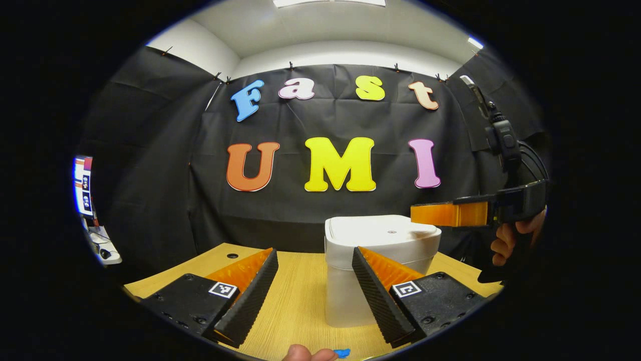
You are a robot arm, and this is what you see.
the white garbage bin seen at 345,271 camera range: 18.5 cm.
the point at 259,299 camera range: 7.7 cm.
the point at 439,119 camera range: 68.8 cm.
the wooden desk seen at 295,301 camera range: 32.9 cm.
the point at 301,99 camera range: 80.1 cm.
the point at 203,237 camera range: 70.7 cm.
